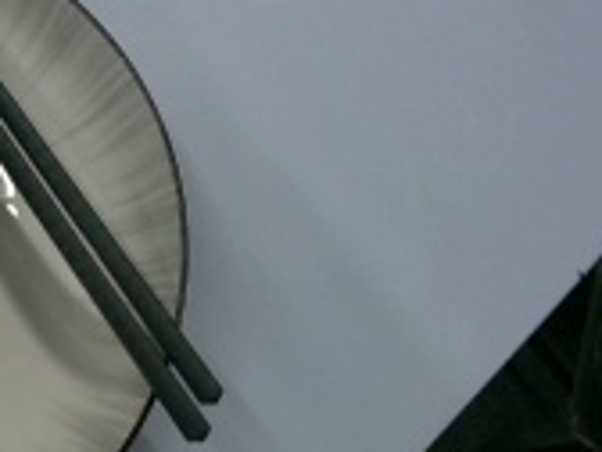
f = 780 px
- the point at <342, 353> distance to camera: 247 millimeters.
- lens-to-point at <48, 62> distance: 207 millimeters.
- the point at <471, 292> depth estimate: 274 millimeters.
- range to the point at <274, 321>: 240 millimeters.
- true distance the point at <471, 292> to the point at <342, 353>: 53 millimeters.
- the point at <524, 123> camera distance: 304 millimeters.
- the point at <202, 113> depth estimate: 249 millimeters.
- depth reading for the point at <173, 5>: 256 millimeters.
